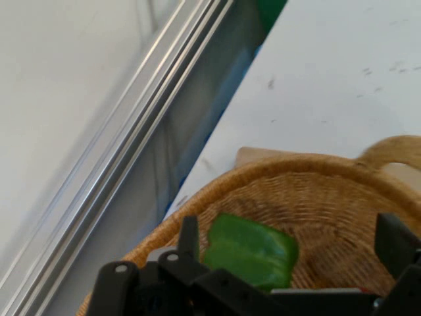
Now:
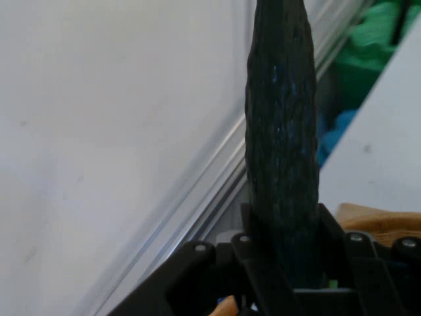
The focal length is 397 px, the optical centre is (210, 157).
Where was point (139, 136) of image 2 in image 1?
[14, 90]
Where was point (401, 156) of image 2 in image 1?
[305, 89]
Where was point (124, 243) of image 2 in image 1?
[22, 210]
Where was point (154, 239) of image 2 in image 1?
[56, 203]
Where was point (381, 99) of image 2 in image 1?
[286, 27]
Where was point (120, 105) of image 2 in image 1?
out of view
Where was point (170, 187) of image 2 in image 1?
[69, 143]
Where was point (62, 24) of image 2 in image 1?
out of view
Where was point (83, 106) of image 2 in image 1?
out of view
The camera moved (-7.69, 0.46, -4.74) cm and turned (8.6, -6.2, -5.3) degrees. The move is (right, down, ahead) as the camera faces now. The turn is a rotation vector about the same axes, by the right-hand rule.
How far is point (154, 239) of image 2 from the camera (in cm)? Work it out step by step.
In image 1: (56, 203)
Lens distortion: small
Without the rotation = (56, 203) rotated by (-8.6, 6.2, 5.3) degrees = (94, 250)
Parallax in x = 94 - 154 = -60 px
Pixels from centre = 94 - 210 = -116 px
Depth = (focal length * move right - pixels from centre * move ahead) / parallax = (397 * (-7.69) - (-116) * (-4.74)) / (-60) = (-3052.93 - 549.84) / (-60) = -3602.77 / (-60) = 60.0 cm
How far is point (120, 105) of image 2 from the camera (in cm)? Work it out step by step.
In image 1: out of view, so can't triangulate
Depth ≈ 51.9 cm
